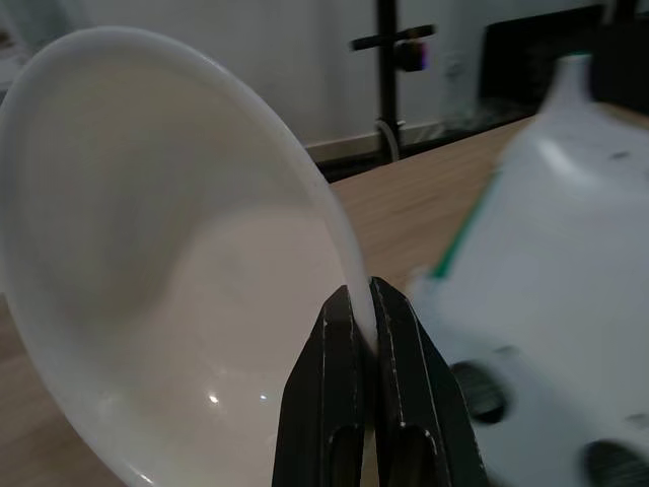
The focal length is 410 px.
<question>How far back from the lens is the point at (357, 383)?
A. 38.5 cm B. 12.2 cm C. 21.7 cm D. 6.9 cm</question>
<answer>D</answer>
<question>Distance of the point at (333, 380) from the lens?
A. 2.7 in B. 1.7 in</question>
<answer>A</answer>
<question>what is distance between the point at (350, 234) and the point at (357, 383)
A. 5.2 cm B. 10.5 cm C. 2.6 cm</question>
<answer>C</answer>
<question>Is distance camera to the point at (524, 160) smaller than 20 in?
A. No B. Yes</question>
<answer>B</answer>
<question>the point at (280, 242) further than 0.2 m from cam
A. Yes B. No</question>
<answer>B</answer>
